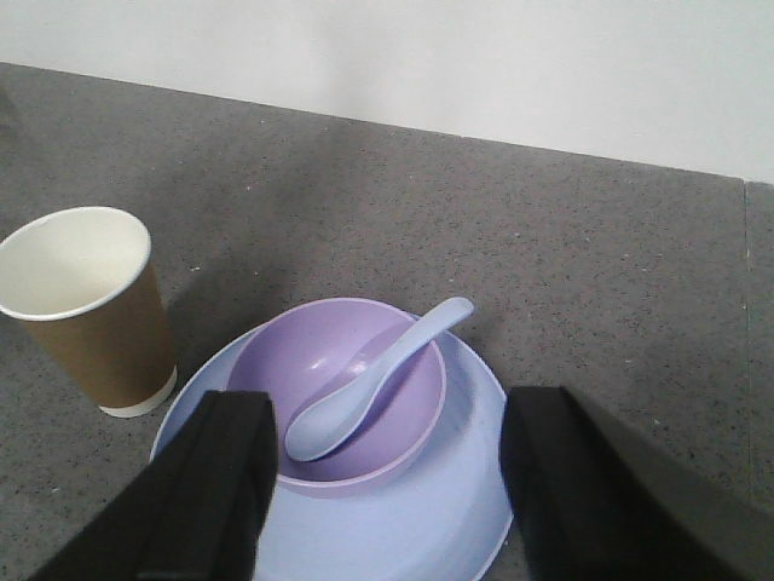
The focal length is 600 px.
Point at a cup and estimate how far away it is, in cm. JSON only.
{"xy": [85, 308], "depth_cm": 33.6}
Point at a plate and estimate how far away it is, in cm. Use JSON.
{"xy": [399, 521], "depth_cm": 35.2}
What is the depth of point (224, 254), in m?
0.539
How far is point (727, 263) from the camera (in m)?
0.497
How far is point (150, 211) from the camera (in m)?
0.590
